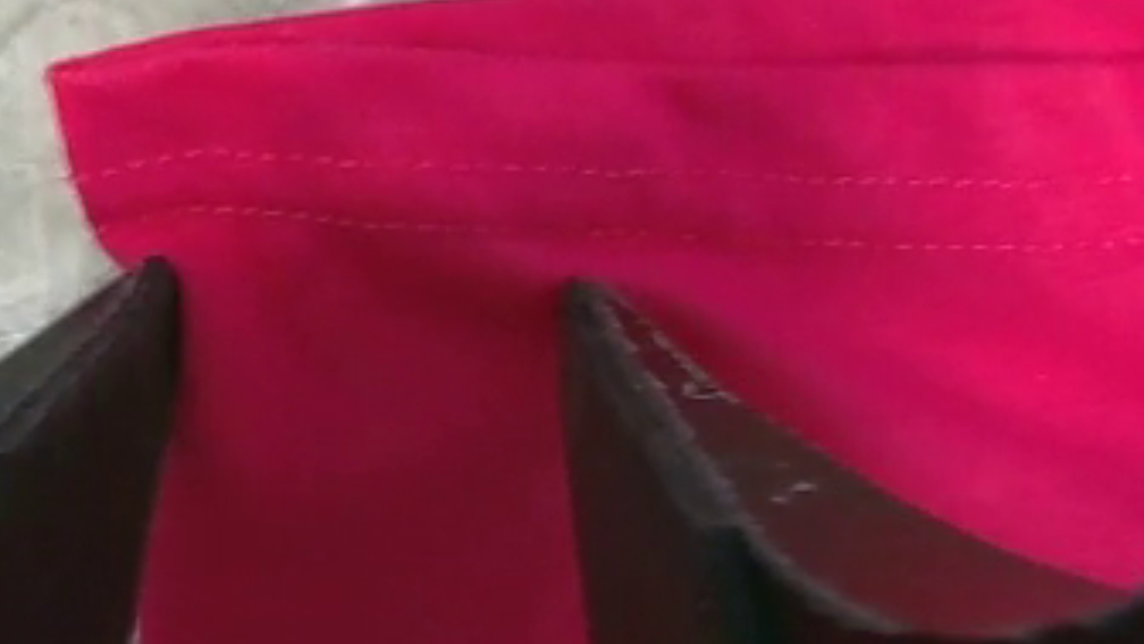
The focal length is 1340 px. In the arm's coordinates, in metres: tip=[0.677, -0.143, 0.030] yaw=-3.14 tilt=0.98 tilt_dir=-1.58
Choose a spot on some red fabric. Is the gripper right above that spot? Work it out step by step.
Red fabric: pixel (1098, 260)
Where the gripper would land: (364, 306)
Offset right in the picture ≈ 0.084 m
Offset up in the picture ≈ 0.006 m
Picture right, in the arm's axes = (cos(yaw), sin(yaw)) = (cos(-3.14), sin(-3.14)) = (-1.000, -0.002)
Picture up, in the arm's axes = (-sin(yaw), cos(yaw)) = (0.002, -1.000)
Move = offset right × picture right + offset up × picture up = 0.084 × (-1.000, -0.002) + 0.006 × (0.002, -1.000) = (-0.084, -0.006) m
Target = tip + move = (0.677, -0.143) + (-0.084, -0.006) = (0.593, -0.149) m
Length of the move = √((-0.084)² + (-0.006)²) = 0.084 m
Lined up (within 0.02 m)? 0.084 ≥ 0.02, so no
